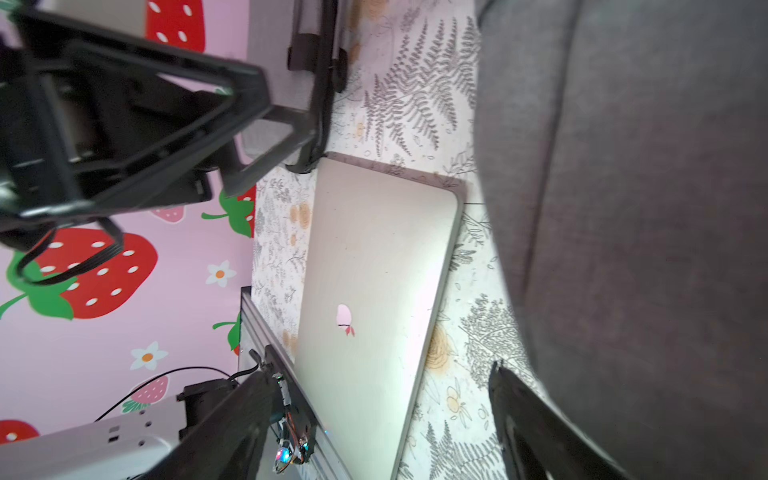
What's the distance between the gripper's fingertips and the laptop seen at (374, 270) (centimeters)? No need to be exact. 16 centimetres
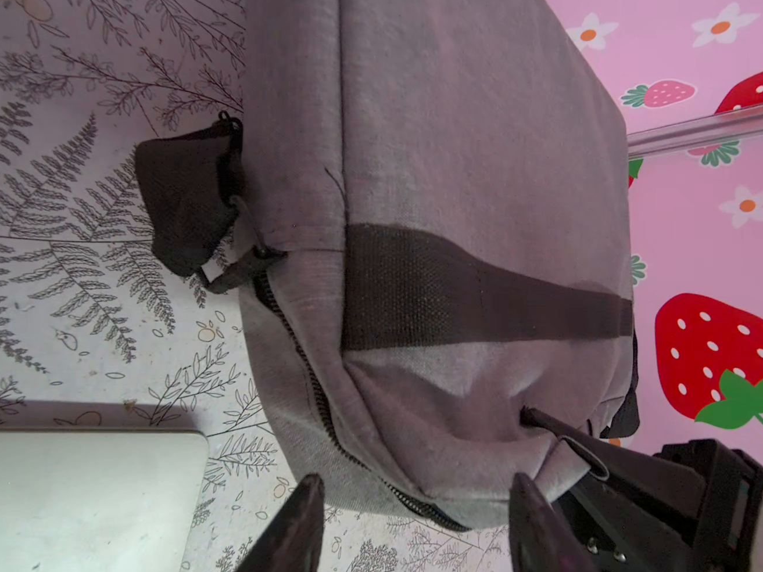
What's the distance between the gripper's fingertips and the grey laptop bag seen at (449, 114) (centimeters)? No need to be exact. 14 centimetres
